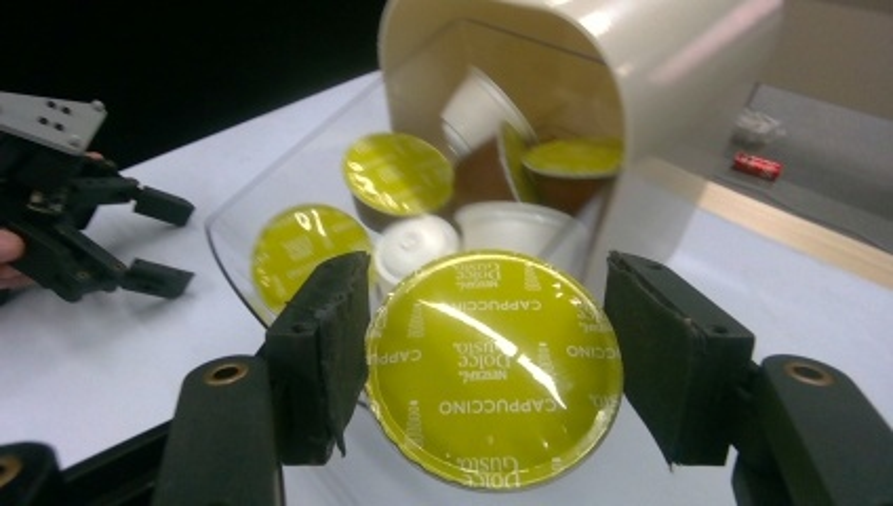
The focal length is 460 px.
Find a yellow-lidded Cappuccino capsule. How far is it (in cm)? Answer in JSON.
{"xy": [493, 386], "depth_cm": 8.7}
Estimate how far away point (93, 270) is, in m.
0.288
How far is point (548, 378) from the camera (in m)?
0.087
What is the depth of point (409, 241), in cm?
19.5
